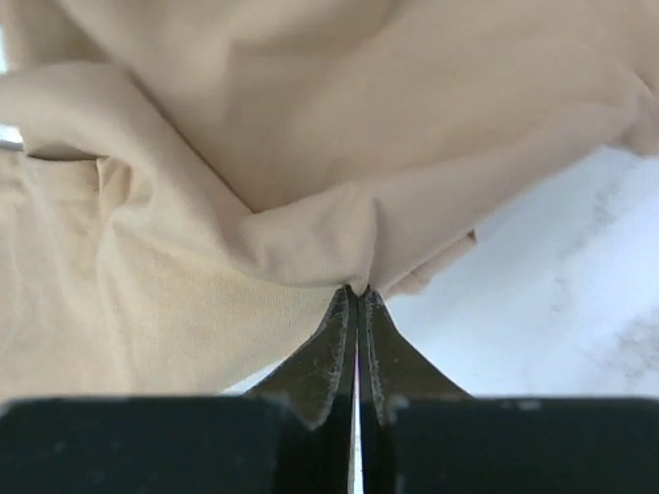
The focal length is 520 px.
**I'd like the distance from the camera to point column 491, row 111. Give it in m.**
0.211 m

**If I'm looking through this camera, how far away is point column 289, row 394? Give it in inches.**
3.1 in

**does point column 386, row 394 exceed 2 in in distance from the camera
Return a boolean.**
true

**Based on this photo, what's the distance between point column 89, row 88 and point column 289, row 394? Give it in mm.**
157 mm

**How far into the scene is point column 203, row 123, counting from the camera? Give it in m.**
0.209 m

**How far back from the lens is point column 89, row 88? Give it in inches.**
7.4 in

